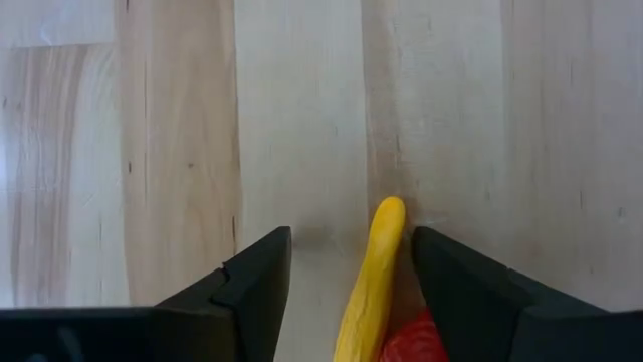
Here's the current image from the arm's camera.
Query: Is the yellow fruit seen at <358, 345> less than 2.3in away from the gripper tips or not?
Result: yes
